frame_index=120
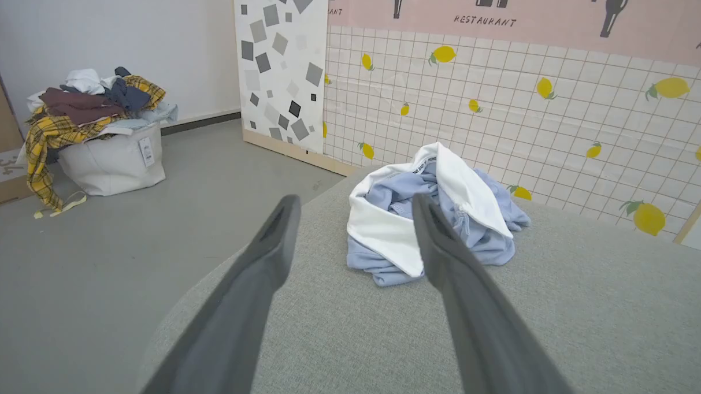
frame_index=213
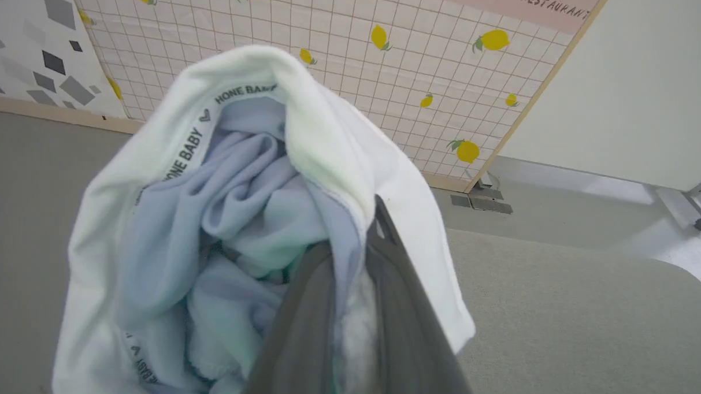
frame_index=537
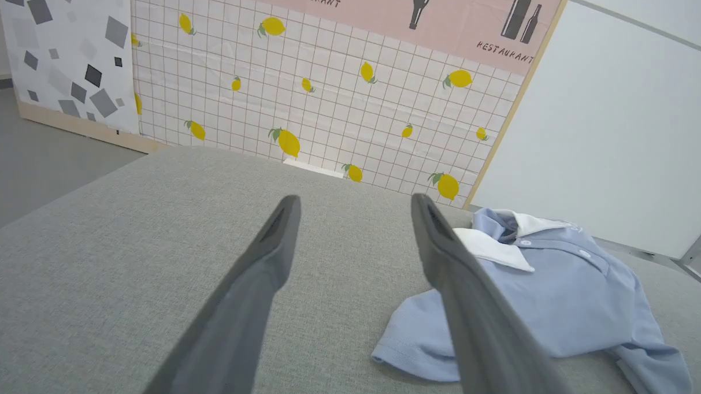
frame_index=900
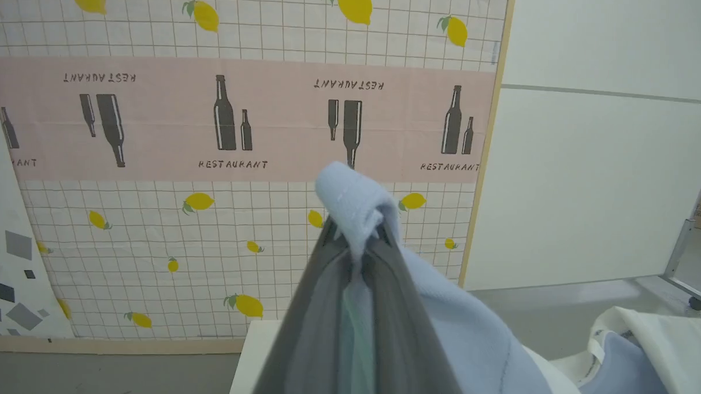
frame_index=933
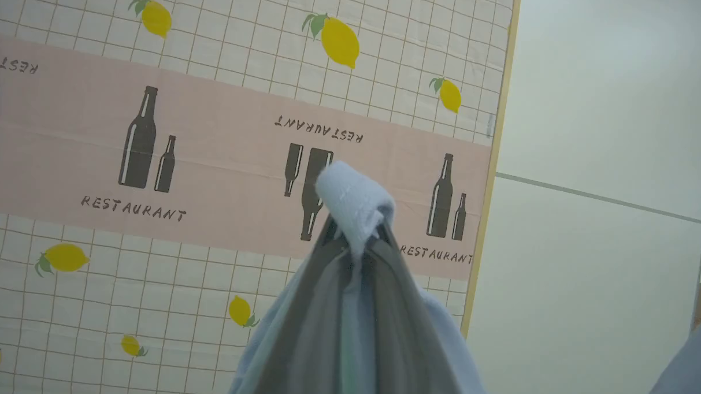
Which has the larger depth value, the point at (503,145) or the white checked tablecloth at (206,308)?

point at (503,145)

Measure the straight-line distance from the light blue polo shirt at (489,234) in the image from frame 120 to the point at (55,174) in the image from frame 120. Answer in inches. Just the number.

70.3

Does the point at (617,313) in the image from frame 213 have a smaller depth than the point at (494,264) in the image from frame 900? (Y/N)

Y

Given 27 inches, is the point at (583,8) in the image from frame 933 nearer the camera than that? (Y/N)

N

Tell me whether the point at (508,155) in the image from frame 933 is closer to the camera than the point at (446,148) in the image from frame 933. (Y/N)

N

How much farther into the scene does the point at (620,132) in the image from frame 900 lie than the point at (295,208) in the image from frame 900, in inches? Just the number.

9.4

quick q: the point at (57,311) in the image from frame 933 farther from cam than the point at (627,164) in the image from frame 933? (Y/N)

N

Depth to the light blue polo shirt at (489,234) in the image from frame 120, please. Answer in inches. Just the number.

12.9

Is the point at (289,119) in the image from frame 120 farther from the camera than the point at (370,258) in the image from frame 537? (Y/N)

Y

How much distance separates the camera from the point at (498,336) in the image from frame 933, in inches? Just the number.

34.4

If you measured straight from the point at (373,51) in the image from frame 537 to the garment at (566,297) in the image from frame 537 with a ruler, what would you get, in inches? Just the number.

31.3

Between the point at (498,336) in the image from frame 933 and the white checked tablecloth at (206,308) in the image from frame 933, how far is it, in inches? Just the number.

32.6

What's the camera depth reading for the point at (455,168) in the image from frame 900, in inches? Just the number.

32.0

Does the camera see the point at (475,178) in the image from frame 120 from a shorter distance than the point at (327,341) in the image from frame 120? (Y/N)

N

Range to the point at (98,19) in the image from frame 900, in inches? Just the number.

22.4

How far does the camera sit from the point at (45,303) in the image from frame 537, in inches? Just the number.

8.1

